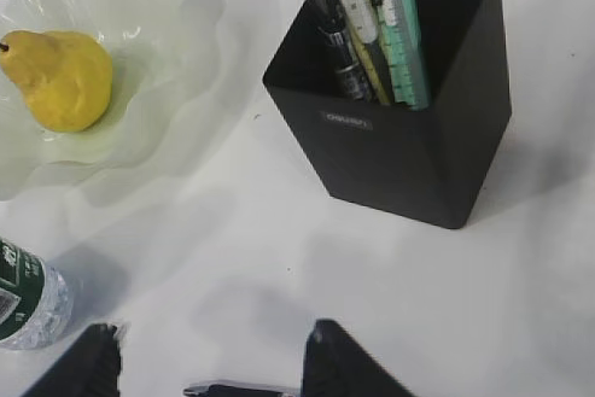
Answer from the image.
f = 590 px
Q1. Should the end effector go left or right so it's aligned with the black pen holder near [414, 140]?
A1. To center on the black pen holder near [414, 140], the arm must translate right.

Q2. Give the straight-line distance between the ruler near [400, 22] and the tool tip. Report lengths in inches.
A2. Straight-line range from the fingertips to the ruler near [400, 22]: 7.5 in.

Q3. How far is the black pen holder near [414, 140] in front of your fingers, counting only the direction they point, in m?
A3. Measured along the approach axis, the fingertips are short of the black pen holder near [414, 140] by 0.117 m.

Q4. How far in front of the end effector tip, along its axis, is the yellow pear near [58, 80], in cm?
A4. The axial distance from the jaws to the yellow pear near [58, 80] is 31.6 cm.

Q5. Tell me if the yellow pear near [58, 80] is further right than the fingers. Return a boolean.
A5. false

